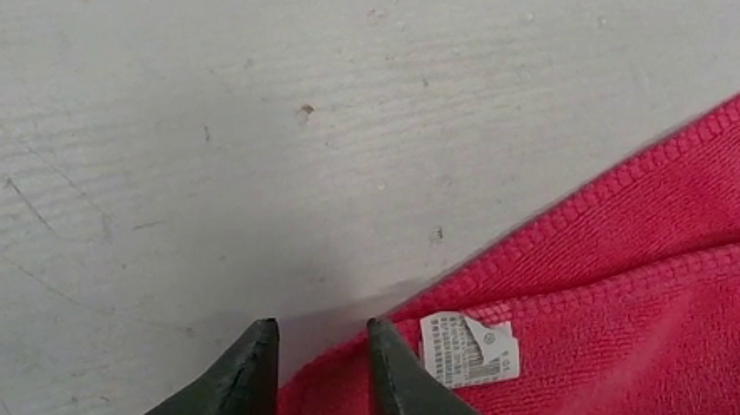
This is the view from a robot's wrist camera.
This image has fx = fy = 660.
Q: After the wrist spins the camera 180 degrees about its viewing axis, where does the pink towel at x=693, y=307 appear, left or right?
A: Left.
Q: To push the pink towel at x=693, y=307 off the nearer of the photo's left and right edges, which side of it do I poke, left or right?
A: Left.
